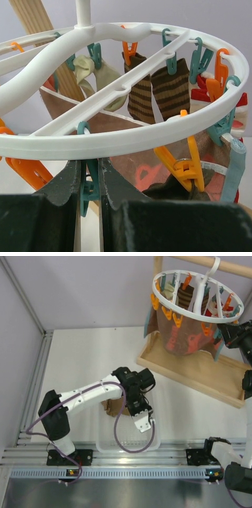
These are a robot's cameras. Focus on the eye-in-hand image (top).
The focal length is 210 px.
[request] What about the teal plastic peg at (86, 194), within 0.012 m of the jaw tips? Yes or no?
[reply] No
